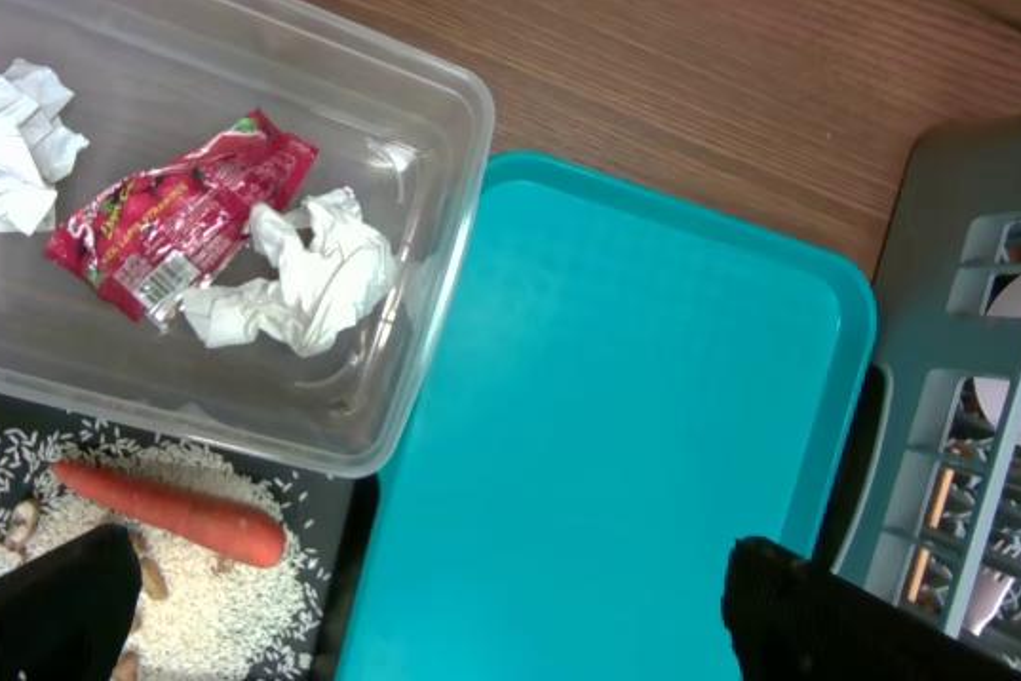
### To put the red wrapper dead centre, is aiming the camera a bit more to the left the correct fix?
Yes

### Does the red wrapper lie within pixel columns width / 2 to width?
No

